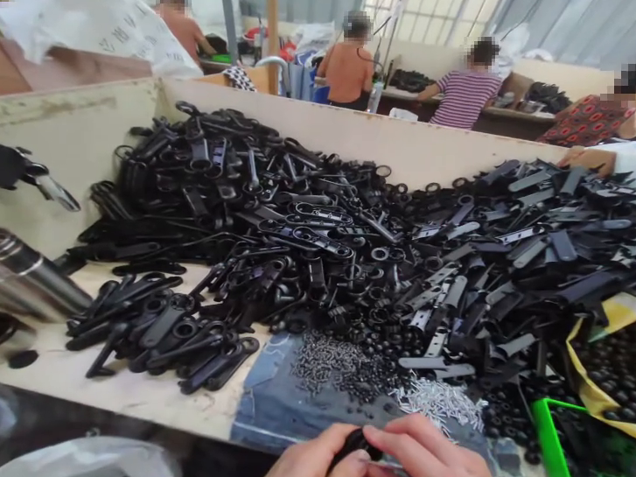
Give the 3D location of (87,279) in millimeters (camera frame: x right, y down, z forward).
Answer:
(-378, 90, 457)

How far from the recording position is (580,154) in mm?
478

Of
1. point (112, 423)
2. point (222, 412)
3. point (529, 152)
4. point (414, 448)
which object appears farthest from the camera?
point (112, 423)

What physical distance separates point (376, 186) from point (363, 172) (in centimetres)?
4.3

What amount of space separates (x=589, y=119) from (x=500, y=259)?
221.1 centimetres

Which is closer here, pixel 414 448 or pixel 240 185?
pixel 414 448

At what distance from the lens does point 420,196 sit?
58.8 centimetres

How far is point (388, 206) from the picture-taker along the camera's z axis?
1.905 feet

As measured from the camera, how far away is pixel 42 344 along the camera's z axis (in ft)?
1.180

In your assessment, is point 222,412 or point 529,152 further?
point 529,152

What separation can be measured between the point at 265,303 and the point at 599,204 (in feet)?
1.756

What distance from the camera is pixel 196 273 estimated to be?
1.628 ft

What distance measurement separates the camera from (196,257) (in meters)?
0.515

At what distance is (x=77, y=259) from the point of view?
1.565 ft

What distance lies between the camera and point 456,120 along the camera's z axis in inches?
77.40

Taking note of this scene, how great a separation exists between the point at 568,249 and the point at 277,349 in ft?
1.516

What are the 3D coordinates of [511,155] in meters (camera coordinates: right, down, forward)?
(0.340, -0.191, 0.498)

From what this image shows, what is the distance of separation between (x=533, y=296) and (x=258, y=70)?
42.89 inches

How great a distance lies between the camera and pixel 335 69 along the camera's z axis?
194.6cm

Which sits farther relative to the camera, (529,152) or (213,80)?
(213,80)

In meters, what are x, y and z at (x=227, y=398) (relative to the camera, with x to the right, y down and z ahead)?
(-0.114, 0.266, 0.323)

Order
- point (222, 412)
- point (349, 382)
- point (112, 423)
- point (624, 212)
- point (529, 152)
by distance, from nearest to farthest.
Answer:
point (222, 412) < point (349, 382) < point (624, 212) < point (529, 152) < point (112, 423)

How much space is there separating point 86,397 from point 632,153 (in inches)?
36.11
